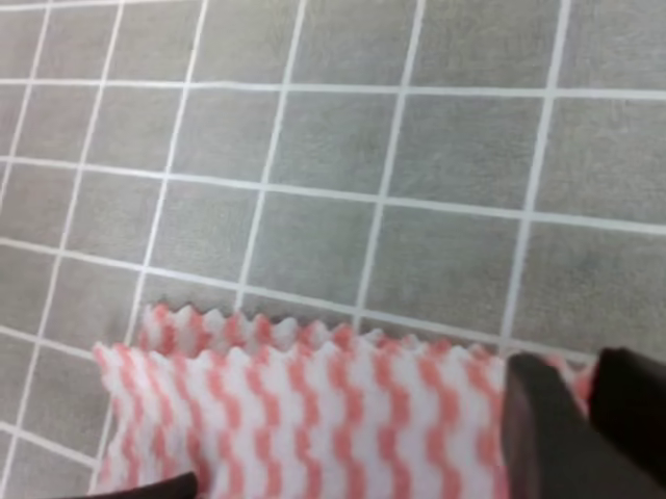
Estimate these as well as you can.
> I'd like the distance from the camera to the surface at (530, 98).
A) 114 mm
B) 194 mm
B)
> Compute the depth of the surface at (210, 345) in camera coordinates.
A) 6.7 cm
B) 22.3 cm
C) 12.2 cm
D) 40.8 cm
B)
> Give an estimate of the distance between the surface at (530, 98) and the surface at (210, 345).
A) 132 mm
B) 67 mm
A)
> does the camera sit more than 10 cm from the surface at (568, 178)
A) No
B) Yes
B)
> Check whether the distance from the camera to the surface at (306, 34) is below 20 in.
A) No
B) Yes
B)
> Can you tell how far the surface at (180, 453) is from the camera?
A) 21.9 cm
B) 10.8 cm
A)
